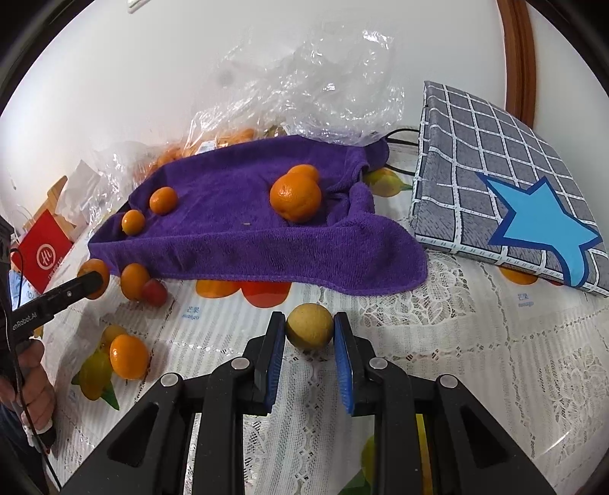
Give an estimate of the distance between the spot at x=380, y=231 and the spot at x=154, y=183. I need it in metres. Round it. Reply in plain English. ~0.36 m
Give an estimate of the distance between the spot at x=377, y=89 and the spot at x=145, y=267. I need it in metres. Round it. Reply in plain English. ~0.33 m
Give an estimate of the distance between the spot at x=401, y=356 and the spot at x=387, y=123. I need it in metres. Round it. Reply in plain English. ~0.25 m
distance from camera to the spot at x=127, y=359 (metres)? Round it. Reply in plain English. 0.11 m from the camera.
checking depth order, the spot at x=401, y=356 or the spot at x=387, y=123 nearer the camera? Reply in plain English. The spot at x=401, y=356, by the look of it.
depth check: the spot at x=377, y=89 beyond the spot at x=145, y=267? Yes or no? Yes
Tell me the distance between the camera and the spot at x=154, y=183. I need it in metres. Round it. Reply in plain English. The spot at x=154, y=183 sits about 0.31 m away.
